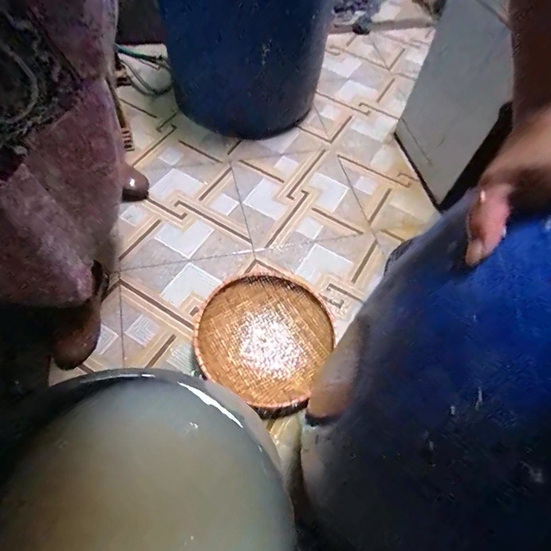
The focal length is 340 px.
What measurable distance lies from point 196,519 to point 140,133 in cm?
121.6

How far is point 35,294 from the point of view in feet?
2.20

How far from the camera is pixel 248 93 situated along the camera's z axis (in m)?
1.32

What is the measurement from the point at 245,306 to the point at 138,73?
1023 mm

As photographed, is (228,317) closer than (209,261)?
Yes

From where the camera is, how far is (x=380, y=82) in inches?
62.73

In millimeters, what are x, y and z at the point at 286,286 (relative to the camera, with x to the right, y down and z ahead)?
(31, 33, 972)

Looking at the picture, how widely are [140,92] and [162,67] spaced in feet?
0.41

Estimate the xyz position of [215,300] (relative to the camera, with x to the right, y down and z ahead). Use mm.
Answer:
(-163, 68, 914)

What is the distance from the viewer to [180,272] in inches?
39.65

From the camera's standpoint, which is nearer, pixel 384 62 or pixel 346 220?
pixel 346 220

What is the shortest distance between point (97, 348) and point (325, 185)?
91.2cm

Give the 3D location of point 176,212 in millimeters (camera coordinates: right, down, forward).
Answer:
(-322, -204, 1111)

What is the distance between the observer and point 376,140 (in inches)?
54.57

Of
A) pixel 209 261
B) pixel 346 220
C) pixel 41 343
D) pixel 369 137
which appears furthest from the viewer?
pixel 369 137

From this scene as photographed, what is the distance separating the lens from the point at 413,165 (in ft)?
4.39

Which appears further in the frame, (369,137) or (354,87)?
(354,87)

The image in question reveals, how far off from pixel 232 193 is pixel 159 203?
24.9 cm

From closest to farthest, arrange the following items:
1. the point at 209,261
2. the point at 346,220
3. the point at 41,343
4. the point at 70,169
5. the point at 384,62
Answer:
the point at 70,169
the point at 41,343
the point at 209,261
the point at 346,220
the point at 384,62

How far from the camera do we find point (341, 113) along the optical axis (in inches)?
56.04

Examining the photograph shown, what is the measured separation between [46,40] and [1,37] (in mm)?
21

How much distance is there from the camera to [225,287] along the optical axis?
92.5 cm

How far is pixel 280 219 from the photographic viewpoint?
1133 mm
